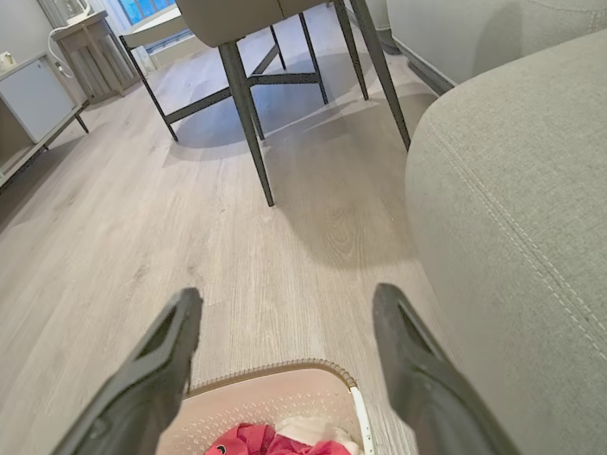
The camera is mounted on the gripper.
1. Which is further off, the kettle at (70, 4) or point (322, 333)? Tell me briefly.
Looks like the kettle at (70, 4).
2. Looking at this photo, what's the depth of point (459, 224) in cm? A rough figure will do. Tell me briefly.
Depth: 41 centimeters.
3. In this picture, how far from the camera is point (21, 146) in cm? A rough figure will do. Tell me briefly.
Depth: 210 centimeters.
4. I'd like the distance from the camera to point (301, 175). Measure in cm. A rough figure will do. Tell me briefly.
Looks like 122 centimeters.
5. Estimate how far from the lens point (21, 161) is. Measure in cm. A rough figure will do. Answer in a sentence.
It's roughly 194 centimeters from the lens.
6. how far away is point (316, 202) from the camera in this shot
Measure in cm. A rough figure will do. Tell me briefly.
Depth: 108 centimeters.
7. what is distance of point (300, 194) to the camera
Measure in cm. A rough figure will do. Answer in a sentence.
Point (300, 194) sits about 113 centimeters away.
